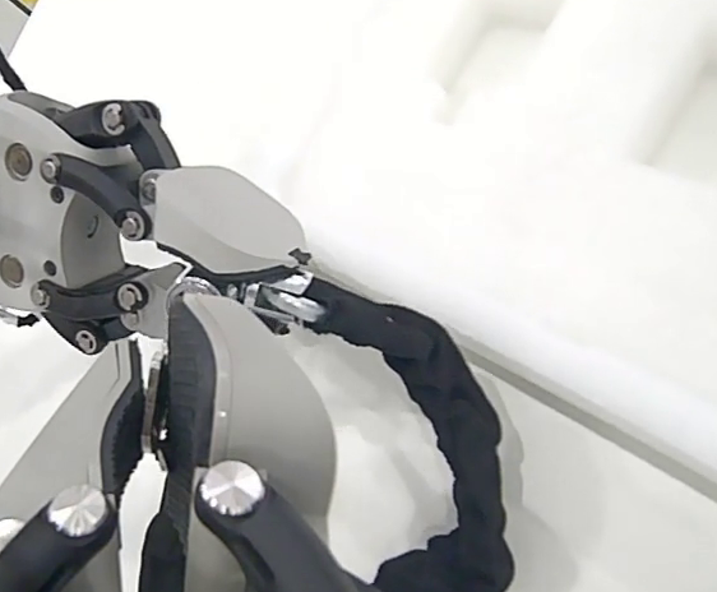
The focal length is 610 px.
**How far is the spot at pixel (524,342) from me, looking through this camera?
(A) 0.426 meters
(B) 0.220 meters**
(B)

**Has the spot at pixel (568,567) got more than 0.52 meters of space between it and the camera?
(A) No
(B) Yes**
(A)

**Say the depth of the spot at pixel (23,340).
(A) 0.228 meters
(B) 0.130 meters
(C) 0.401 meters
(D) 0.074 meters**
(C)

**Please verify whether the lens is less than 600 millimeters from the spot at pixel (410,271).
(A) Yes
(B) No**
(A)

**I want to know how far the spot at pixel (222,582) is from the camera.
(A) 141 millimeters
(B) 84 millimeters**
(B)

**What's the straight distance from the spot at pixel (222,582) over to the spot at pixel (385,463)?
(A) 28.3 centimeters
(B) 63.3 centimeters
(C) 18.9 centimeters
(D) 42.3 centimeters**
(C)

